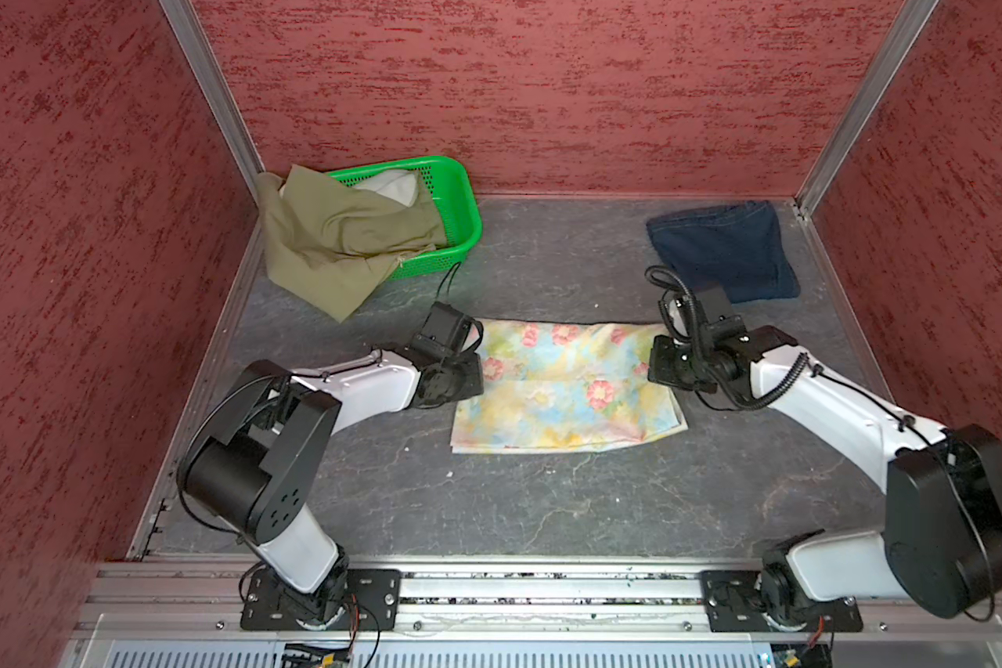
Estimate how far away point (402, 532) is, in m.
0.813
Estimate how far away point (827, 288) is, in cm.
111.4
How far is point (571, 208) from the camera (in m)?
1.228
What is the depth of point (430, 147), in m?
1.174
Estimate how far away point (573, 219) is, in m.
1.208
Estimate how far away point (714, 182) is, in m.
1.247
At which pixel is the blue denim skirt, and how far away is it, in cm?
(751, 248), 111.0 cm
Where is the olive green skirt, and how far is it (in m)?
(331, 242), 1.141 m
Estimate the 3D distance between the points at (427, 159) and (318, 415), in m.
0.773
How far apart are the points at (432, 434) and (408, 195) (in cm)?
49.3
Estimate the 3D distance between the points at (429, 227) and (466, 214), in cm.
11.1
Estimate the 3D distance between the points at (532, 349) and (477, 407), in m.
0.135
